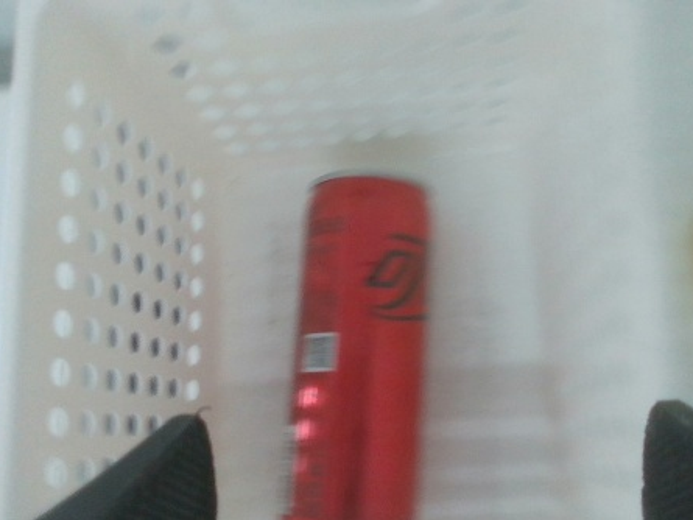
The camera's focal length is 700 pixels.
1. How far does the arm still need to advance before the fingertips are even with the red can?
Close to 132 millimeters.
2. Work out how far left or right the red can is from the claw.
Roughly 20 millimeters left.
